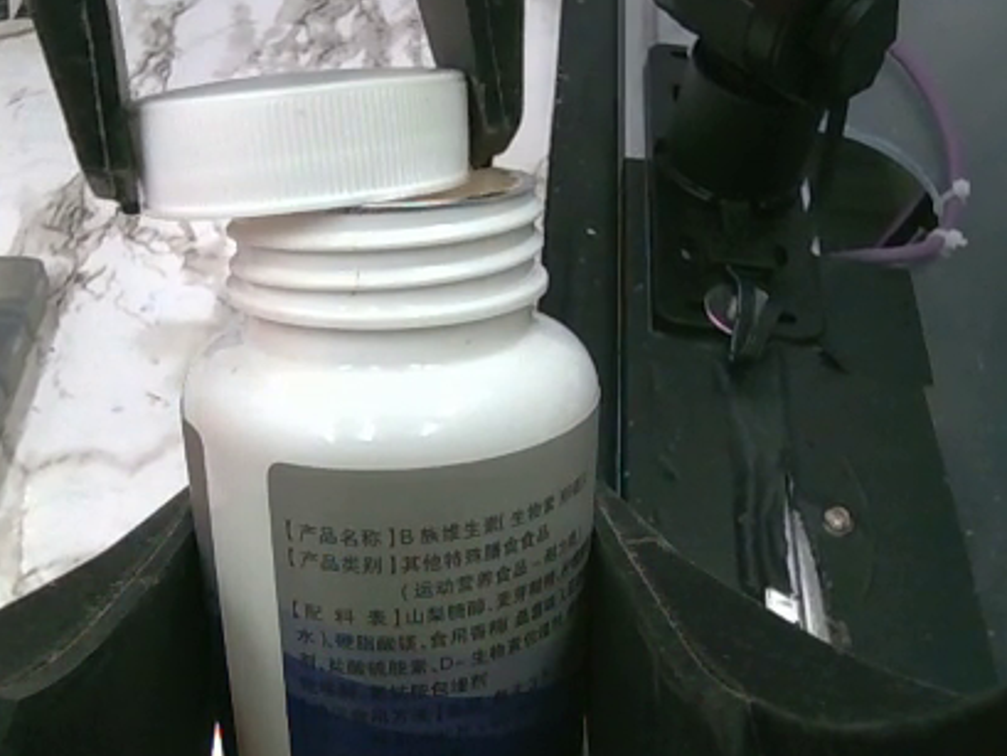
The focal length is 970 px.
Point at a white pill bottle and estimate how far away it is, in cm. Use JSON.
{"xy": [387, 417], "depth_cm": 9.7}
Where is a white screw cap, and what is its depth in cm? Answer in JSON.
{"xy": [328, 139], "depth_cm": 9.2}
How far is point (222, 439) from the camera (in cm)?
10.2
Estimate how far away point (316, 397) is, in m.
0.098
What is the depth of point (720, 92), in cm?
39.5
